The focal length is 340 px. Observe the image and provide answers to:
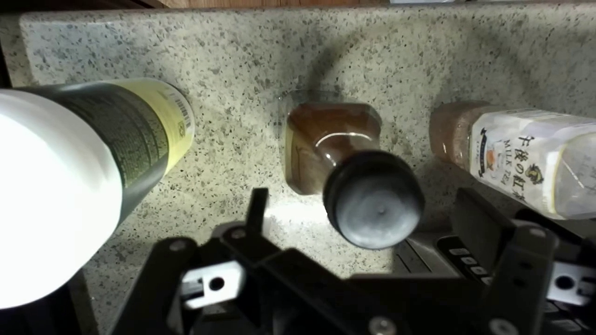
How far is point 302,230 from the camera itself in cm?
37.5

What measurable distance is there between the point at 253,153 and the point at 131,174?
18.3cm

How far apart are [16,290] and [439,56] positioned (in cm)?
35.9

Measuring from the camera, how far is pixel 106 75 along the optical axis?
1.018ft

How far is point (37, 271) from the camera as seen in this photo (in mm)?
132

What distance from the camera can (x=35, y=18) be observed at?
29.3cm

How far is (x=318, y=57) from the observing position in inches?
12.82

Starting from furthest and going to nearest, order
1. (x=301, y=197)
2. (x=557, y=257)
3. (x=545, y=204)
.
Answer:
1. (x=301, y=197)
2. (x=545, y=204)
3. (x=557, y=257)

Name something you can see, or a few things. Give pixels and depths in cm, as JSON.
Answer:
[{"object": "plastic bottle", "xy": [521, 154], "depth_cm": 22.5}]

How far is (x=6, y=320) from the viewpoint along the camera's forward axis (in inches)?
12.08

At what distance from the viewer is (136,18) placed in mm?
300

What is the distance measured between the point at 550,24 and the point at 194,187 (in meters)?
0.39

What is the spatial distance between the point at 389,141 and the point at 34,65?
0.34 metres

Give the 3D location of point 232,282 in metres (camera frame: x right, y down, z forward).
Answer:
(-0.023, 0.039, 0.116)

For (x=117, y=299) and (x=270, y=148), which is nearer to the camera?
(x=270, y=148)

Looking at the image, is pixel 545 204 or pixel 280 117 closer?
pixel 545 204

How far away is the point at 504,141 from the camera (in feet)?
0.79

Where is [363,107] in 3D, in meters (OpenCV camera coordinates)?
(0.040, -0.039, 0.217)
